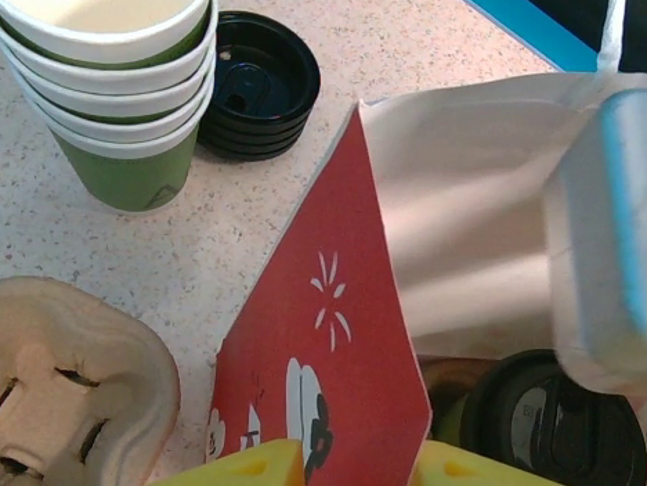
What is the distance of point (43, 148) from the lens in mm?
352

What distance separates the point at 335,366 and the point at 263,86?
286 mm

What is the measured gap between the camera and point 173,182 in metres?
0.319

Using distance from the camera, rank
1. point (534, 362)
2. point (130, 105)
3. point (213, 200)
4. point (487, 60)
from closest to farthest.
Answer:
point (130, 105) < point (534, 362) < point (213, 200) < point (487, 60)

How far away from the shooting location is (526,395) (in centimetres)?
24.4

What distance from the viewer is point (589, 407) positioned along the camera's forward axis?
0.808 ft

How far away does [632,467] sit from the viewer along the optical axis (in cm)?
24.1

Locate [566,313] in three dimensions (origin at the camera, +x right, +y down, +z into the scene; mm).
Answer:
(36, 11, 78)

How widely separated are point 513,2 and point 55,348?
49.8 cm

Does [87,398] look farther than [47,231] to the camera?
No

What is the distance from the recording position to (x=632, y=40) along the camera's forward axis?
1.642 ft

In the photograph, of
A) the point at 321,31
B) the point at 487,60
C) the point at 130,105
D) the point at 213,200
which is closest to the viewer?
the point at 130,105

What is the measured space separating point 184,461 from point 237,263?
4.89 inches

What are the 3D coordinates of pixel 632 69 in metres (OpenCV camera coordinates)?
(0.304, -0.170, 0.521)

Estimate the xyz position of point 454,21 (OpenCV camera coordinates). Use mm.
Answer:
(117, -197, 484)

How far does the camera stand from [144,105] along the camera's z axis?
22.8cm

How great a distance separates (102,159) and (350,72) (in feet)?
0.763

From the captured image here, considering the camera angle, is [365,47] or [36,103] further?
[365,47]

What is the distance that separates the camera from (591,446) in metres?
0.240

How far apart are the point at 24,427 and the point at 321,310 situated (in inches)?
7.90

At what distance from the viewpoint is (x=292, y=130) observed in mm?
357

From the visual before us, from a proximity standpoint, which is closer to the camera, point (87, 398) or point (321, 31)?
point (87, 398)

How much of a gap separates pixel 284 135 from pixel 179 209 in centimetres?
8.4
